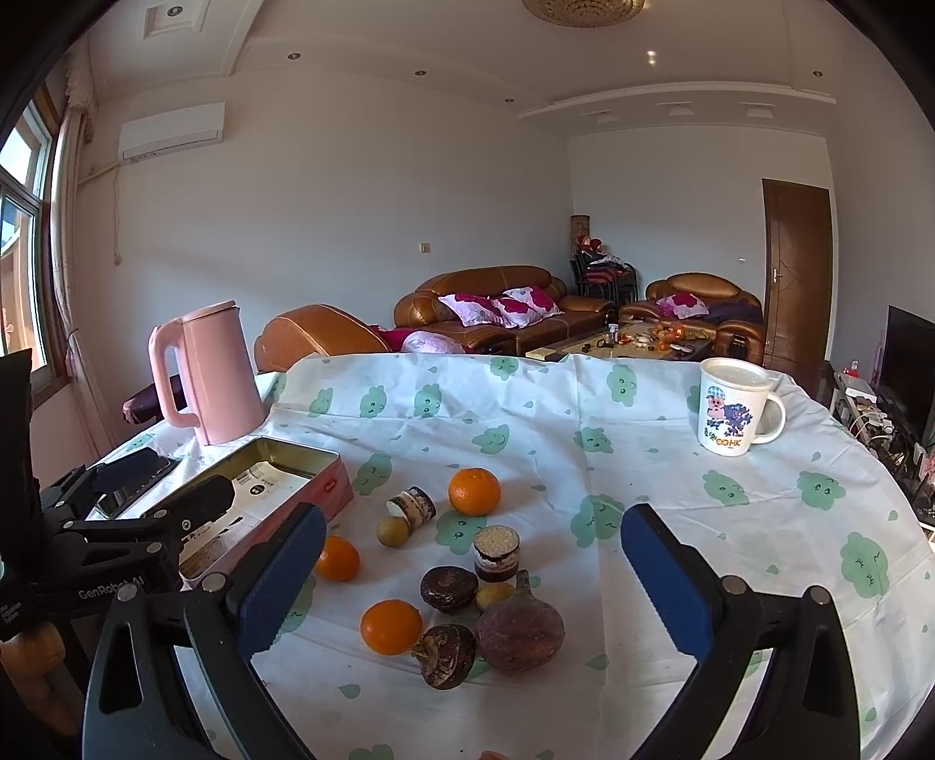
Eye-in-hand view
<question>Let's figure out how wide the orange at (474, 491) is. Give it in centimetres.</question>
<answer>Something like 4.7 centimetres.</answer>
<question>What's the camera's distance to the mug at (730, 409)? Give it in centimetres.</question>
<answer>It's 32.4 centimetres away.</answer>
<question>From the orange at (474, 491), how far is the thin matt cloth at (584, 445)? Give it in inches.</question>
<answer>6.6 inches or so.</answer>
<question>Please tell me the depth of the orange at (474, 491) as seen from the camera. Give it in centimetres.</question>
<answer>About 30.3 centimetres from the camera.</answer>
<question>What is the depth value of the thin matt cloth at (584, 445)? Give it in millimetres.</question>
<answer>I'd estimate 406 millimetres.</answer>
